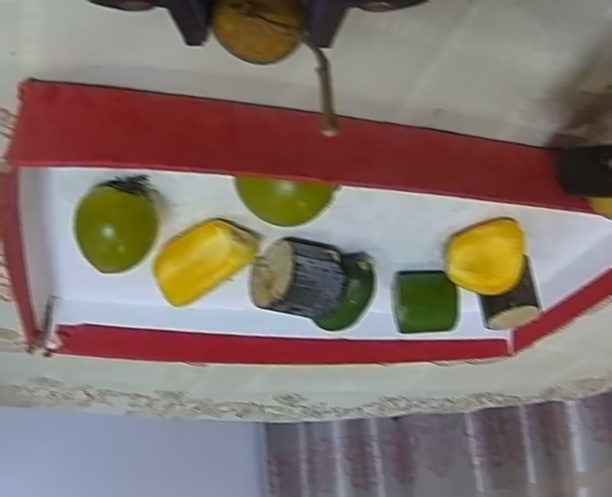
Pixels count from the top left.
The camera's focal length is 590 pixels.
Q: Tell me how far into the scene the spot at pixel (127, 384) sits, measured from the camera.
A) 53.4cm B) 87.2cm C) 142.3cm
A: A
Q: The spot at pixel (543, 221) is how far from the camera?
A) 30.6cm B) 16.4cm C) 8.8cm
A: A
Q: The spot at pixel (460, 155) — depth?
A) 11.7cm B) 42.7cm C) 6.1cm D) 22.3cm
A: D
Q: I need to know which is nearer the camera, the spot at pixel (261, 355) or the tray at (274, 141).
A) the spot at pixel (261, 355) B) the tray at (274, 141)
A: B
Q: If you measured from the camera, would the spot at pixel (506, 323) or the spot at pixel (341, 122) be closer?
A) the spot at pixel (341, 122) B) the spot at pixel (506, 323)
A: A
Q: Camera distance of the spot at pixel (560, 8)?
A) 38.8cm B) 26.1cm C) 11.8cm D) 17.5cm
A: D
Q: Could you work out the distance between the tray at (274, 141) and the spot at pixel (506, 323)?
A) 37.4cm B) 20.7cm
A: B
